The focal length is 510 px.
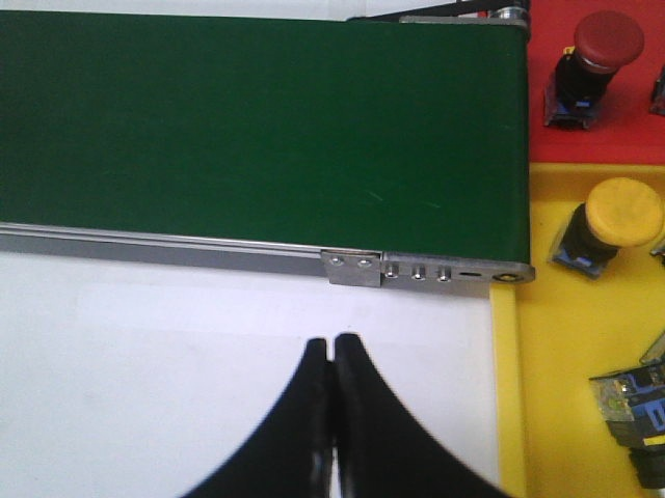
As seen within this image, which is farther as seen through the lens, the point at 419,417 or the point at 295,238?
the point at 419,417

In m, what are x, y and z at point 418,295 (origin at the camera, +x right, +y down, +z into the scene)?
(0.058, 0.038, 0.336)

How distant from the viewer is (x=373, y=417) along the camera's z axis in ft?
0.26

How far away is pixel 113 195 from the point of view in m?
0.29

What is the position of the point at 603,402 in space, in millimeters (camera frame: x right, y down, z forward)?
(157, 95, 297)

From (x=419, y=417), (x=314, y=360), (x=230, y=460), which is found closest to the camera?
(x=230, y=460)

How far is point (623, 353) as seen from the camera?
0.31 meters

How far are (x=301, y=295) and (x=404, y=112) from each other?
5.32 inches

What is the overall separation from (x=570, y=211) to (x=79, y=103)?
32.2cm

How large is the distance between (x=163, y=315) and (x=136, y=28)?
0.614 ft

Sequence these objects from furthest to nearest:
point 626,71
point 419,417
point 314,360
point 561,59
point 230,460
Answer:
point 626,71 > point 561,59 > point 419,417 > point 314,360 > point 230,460

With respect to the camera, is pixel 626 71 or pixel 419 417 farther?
pixel 626 71

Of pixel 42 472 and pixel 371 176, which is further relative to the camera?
pixel 42 472

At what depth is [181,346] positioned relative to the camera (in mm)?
337

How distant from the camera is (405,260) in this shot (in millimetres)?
272

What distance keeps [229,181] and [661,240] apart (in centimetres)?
27.5

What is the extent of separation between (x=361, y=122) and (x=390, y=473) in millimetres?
253

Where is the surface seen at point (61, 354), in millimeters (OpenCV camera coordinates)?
(-176, 77, 340)

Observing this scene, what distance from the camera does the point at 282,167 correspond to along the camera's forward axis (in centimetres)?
29.3

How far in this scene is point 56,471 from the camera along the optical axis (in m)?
0.32

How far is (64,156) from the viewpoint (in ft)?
1.00

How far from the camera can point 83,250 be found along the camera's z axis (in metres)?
0.36

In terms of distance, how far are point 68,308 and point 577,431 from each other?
0.33 metres
